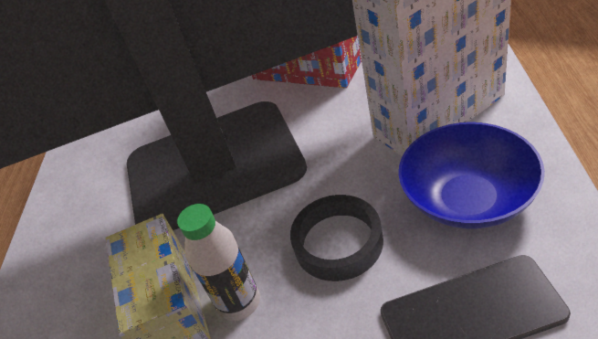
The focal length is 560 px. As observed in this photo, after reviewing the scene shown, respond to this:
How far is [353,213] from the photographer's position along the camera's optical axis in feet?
2.00

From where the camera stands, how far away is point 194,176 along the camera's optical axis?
2.246ft

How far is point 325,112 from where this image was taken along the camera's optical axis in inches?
29.61

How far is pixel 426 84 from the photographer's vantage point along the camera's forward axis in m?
0.60

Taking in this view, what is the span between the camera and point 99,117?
62.1 centimetres

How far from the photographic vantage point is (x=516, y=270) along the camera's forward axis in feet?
1.71

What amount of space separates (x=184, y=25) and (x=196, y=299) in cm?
28.5

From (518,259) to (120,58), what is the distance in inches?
17.63

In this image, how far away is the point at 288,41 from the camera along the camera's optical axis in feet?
2.09

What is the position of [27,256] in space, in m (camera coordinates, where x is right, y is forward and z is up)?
(-0.333, 0.678, -0.106)

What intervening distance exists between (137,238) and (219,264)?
0.11 metres

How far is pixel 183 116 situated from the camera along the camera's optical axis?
0.62m

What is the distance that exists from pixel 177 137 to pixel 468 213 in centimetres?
33.3

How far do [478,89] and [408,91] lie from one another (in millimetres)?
124

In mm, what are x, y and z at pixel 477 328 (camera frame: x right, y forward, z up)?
(157, 490, -139)

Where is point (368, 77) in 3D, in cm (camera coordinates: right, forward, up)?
(7.8, 62.6, 10.4)

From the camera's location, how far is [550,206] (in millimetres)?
574
